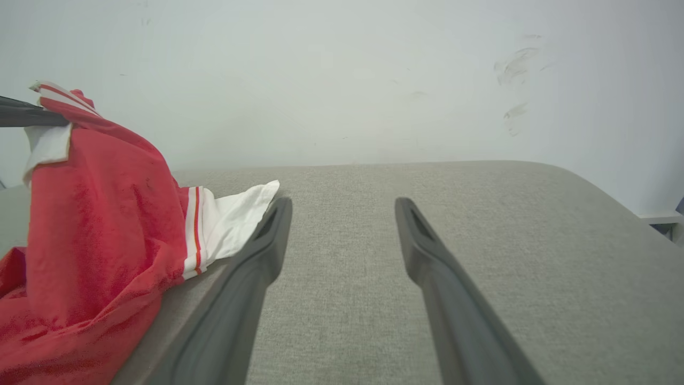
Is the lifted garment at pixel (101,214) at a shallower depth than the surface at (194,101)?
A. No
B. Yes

B. Yes

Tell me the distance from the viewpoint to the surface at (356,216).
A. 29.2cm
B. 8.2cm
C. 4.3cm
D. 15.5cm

A. 29.2cm

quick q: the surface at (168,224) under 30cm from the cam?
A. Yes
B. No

A. Yes

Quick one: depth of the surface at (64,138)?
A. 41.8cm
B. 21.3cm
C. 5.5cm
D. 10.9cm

B. 21.3cm

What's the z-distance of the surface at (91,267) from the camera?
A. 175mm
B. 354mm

A. 175mm

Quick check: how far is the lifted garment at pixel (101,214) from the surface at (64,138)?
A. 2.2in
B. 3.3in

B. 3.3in

